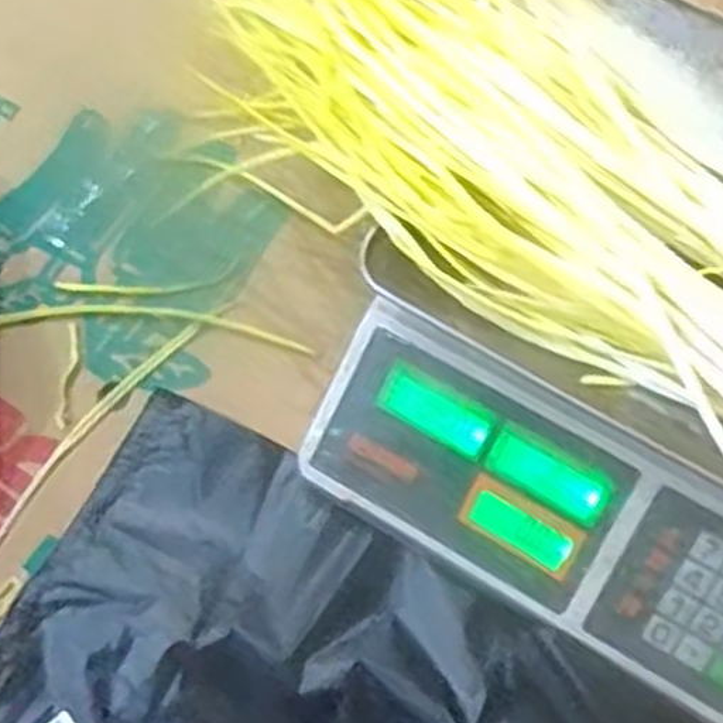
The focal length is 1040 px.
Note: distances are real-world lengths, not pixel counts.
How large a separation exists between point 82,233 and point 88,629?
0.821 ft

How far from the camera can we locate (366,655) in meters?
0.55

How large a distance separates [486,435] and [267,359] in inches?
6.07

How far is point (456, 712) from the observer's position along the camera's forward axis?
535 mm

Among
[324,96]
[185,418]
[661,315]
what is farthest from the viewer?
[185,418]

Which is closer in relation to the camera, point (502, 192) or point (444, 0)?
point (502, 192)

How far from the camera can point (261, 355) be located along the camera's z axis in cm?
63.2

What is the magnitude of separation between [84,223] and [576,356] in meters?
0.34

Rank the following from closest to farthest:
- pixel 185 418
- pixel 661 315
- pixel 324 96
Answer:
pixel 661 315
pixel 324 96
pixel 185 418

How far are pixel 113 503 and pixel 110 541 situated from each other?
2.2 centimetres

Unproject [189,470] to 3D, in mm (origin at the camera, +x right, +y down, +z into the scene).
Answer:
(-98, 63, 602)

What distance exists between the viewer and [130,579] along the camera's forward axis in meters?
0.58

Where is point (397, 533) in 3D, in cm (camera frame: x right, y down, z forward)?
(2.0, 9.7, 58.2)

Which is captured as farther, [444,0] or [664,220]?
[444,0]

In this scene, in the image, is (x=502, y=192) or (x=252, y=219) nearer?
(x=502, y=192)

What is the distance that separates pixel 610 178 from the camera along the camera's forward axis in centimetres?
52.0

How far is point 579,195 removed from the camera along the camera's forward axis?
519 mm

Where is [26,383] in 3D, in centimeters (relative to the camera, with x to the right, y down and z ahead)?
(-19.9, 1.3, 63.1)

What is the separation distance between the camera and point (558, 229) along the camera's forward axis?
519mm

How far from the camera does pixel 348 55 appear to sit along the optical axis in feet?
1.72

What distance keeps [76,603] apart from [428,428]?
21.4 centimetres

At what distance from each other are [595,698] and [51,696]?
0.29 m

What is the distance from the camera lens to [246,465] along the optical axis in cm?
60.5
